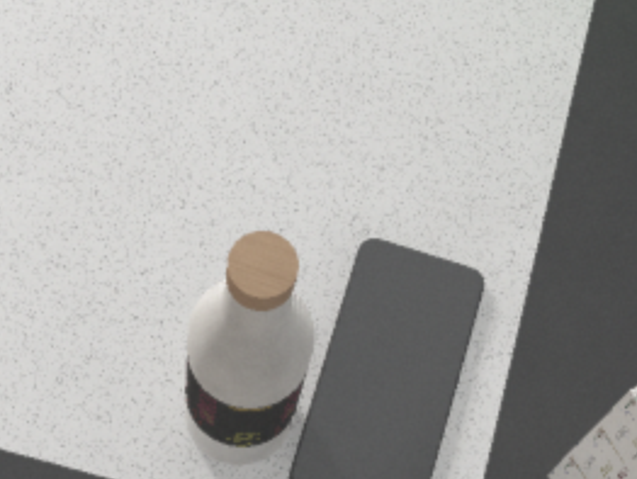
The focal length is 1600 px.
depth reading for the phone @ (387,382) (centimeters):
89.1
sensor-to-spot at pixel (368,358) distance (centimeters):
89.5
measured depth of the bottle @ (249,353) (centimeters):
72.3
the spot at pixel (487,52) z distance from camera (centimeters):
98.4
the spot at pixel (453,263) distance from viewpoint (centimeters):
92.1
